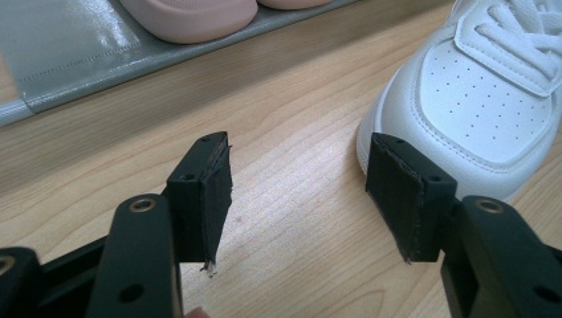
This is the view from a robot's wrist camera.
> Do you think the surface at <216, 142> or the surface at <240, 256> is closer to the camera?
The surface at <216, 142>.
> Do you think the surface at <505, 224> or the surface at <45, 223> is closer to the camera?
The surface at <505, 224>.
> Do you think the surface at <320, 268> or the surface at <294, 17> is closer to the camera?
The surface at <320, 268>.
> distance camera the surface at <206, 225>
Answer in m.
0.08 m.
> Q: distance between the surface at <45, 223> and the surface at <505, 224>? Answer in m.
0.19 m.
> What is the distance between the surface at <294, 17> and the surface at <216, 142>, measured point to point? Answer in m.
0.19 m.
